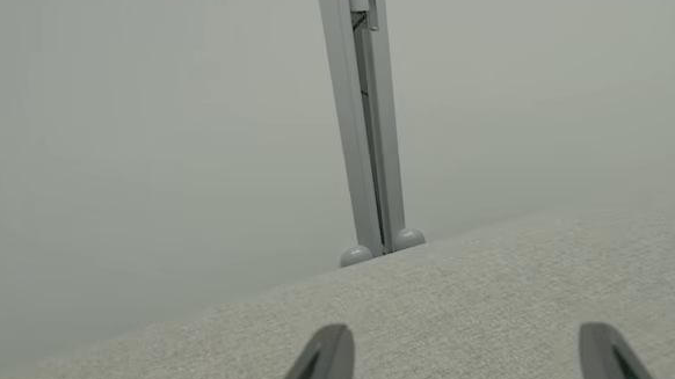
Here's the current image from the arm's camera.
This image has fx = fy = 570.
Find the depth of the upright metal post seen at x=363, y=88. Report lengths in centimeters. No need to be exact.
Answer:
65 cm
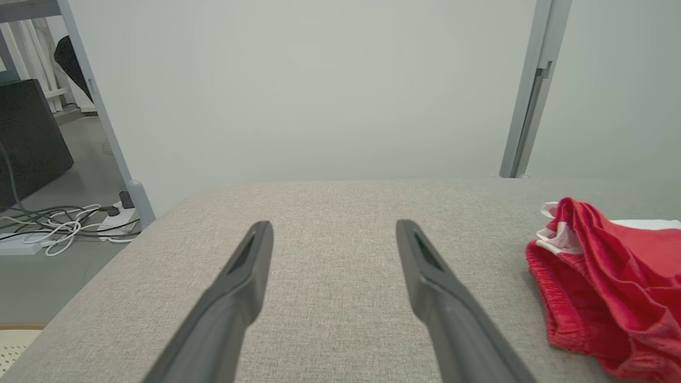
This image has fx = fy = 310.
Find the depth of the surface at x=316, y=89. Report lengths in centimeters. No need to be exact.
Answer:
71 cm
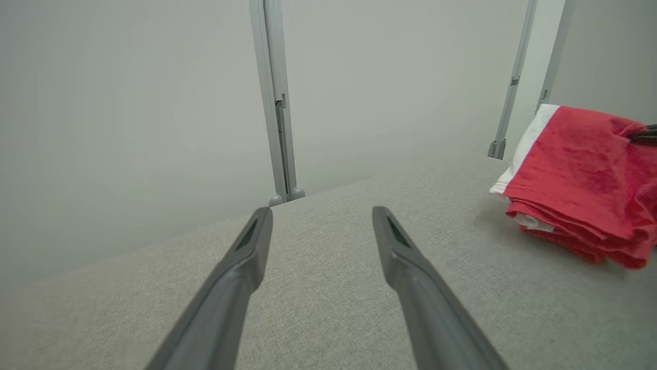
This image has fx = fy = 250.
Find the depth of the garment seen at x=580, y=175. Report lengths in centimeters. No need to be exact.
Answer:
26 cm
